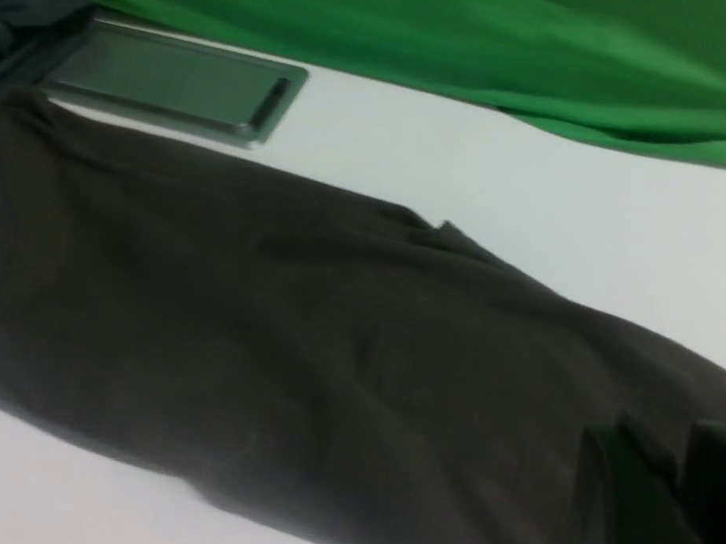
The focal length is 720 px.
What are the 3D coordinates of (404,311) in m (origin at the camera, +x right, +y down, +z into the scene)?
(0.028, 0.026, 0.471)

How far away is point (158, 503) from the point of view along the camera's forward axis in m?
0.390

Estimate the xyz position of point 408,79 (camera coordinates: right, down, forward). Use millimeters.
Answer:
(39, -168, 628)

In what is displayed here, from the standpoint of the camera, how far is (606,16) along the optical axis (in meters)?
0.542

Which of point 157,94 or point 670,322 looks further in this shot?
point 157,94

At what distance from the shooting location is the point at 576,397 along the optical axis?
0.428m

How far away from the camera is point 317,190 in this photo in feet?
1.788

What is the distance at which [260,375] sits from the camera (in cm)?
43.6

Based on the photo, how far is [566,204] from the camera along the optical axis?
53.7 centimetres

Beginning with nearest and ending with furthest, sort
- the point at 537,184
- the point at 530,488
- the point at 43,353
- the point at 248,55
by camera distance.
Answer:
the point at 530,488 → the point at 43,353 → the point at 537,184 → the point at 248,55

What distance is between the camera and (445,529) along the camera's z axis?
0.376 meters

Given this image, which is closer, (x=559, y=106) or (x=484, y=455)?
(x=484, y=455)

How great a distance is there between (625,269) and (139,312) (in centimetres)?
32.7

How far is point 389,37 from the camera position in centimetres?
61.1

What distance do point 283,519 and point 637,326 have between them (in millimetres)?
253

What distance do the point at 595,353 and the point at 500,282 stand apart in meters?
0.078

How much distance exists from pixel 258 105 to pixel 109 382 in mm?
277

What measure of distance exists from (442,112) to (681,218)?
210 millimetres

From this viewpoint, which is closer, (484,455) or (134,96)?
(484,455)

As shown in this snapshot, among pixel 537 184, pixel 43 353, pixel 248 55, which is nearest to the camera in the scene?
pixel 43 353

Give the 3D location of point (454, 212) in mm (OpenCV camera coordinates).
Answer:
(68, -44, 531)

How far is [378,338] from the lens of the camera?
45.6 cm

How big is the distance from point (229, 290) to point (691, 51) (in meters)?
0.384
